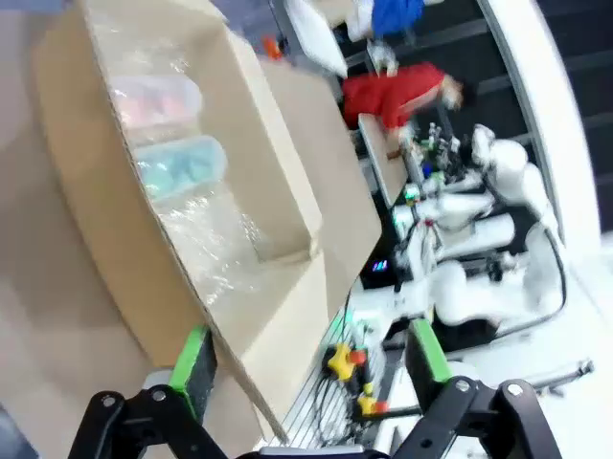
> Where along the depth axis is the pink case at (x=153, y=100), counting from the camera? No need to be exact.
roughly 0.39 m
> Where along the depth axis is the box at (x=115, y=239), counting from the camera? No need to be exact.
roughly 0.25 m
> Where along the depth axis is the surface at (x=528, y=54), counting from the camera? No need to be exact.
roughly 3.45 m
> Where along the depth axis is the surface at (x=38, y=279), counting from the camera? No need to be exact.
roughly 0.22 m
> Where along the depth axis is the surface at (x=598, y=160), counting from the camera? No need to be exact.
roughly 3.57 m
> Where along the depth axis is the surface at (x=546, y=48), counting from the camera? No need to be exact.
roughly 3.32 m
